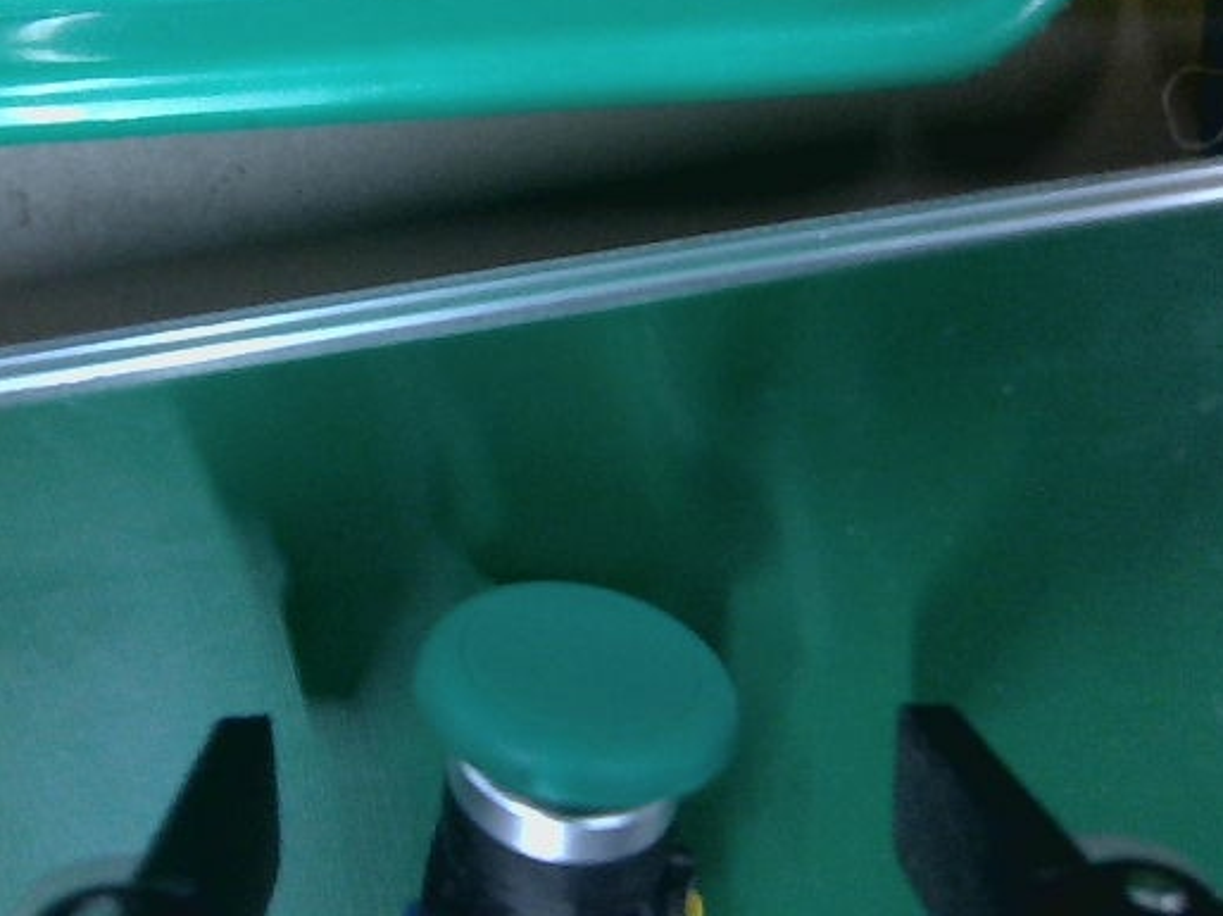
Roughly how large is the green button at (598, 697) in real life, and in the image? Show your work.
True span ≈ 3.7 cm
Edges: (417, 697), (734, 697)
Span in pixels = 734 − 417 = 317 px
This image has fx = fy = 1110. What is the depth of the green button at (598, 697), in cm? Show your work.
Distance = focal length × true span / span in pixels = 1110 × 3.7 / 317 = 13.0 cm
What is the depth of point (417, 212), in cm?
20.3
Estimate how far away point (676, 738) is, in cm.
12.4
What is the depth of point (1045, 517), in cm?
14.4
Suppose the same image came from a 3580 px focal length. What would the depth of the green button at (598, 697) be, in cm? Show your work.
Distance = focal length × true span / span in pixels = 3580 × 3.7 / 317 = 41.8 cm
